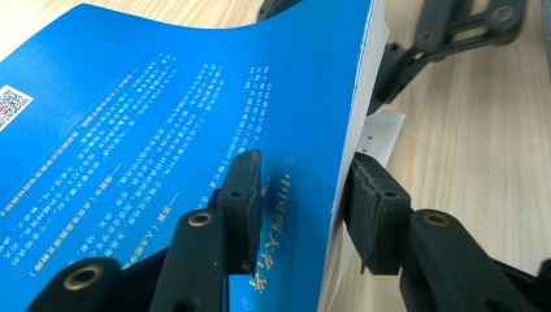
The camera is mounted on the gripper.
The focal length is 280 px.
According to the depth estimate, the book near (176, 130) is 14.3 cm from the camera.
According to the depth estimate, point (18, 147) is 15.1 cm from the camera.
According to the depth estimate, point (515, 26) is 10.3 cm from the camera.
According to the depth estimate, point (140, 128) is 14.8 cm from the camera.
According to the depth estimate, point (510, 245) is 13.1 cm from the camera.
